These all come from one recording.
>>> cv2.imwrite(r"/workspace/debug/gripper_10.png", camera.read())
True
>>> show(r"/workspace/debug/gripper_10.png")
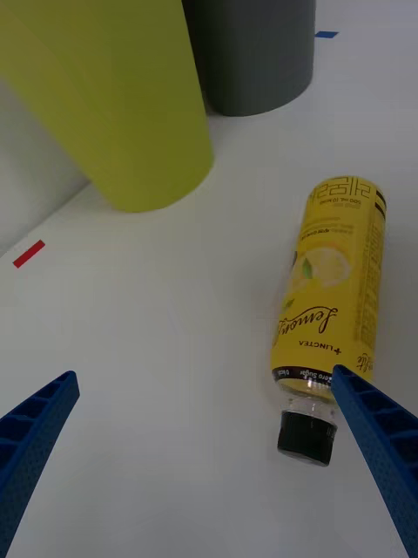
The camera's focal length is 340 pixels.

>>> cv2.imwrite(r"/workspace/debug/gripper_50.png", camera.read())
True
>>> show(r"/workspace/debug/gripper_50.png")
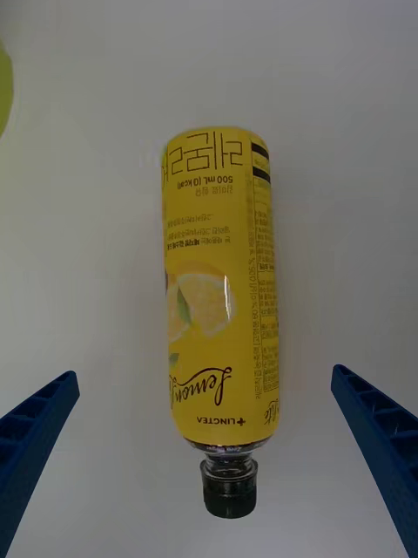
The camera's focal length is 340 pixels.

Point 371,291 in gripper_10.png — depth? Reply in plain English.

The camera sees point 371,291 in gripper_10.png at a depth of 22.0 cm.

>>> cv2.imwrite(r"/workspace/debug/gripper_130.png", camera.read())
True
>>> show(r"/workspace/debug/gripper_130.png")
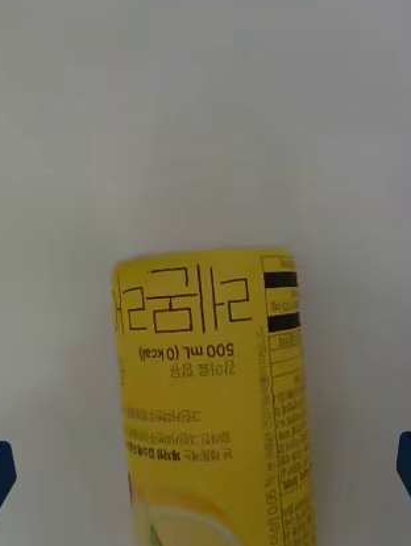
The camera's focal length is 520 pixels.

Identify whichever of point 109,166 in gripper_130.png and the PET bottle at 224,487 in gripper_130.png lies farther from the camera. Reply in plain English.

Between point 109,166 in gripper_130.png and the PET bottle at 224,487 in gripper_130.png, the more distant from the lens is point 109,166 in gripper_130.png.

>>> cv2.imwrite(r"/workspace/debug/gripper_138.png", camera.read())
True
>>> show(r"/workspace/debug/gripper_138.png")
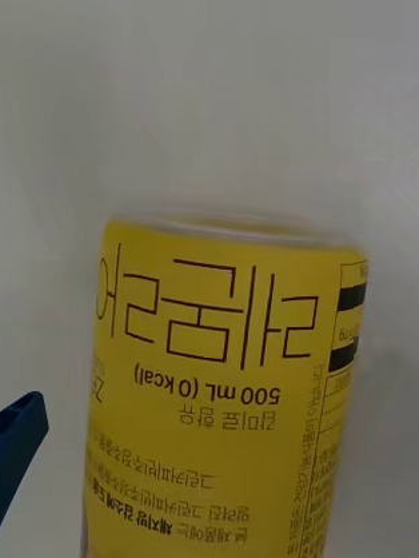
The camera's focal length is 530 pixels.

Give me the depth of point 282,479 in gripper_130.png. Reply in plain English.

The estimated depth of point 282,479 in gripper_130.png from the camera is 15.2 cm.

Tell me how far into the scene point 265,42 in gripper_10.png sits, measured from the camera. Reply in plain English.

The camera sees point 265,42 in gripper_10.png at a depth of 40.1 cm.

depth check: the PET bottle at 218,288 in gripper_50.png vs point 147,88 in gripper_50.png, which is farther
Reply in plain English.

Between the PET bottle at 218,288 in gripper_50.png and point 147,88 in gripper_50.png, the one lying at greater depth is point 147,88 in gripper_50.png.

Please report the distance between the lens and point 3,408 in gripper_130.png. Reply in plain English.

Point 3,408 in gripper_130.png sits 23.1 cm from the camera.

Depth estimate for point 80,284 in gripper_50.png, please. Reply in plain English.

Point 80,284 in gripper_50.png sits 25.3 cm from the camera.

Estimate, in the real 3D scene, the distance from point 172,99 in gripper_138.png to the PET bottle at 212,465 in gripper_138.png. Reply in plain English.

The distance of point 172,99 in gripper_138.png from the PET bottle at 212,465 in gripper_138.png is about 10.3 cm.

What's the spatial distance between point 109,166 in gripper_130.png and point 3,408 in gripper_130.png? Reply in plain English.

As the crow flies, point 109,166 in gripper_130.png to point 3,408 in gripper_130.png is 11.8 cm.

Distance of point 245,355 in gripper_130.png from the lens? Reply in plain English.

The estimated depth of point 245,355 in gripper_130.png from the camera is 14.8 cm.

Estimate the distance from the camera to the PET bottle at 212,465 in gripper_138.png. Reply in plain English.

As far as I can tell, the PET bottle at 212,465 in gripper_138.png is 10.4 cm from the camera.

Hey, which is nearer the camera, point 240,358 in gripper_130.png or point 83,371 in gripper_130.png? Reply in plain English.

Between point 83,371 in gripper_130.png and point 240,358 in gripper_130.png, the nearer to the camera turns out to be point 240,358 in gripper_130.png.

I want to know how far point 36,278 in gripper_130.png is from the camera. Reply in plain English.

Point 36,278 in gripper_130.png sits 22.9 cm from the camera.

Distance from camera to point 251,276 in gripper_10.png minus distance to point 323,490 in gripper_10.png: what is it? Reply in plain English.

Relative to point 323,490 in gripper_10.png, point 251,276 in gripper_10.png is further back by 11.4 cm.

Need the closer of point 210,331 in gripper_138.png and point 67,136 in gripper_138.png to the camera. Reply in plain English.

Comparing point 210,331 in gripper_138.png and point 67,136 in gripper_138.png, the smaller distance from the camera belongs to point 210,331 in gripper_138.png.

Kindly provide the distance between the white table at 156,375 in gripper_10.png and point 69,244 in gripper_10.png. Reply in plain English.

The real-world distance between the white table at 156,375 in gripper_10.png and point 69,244 in gripper_10.png is approximately 23.3 cm.

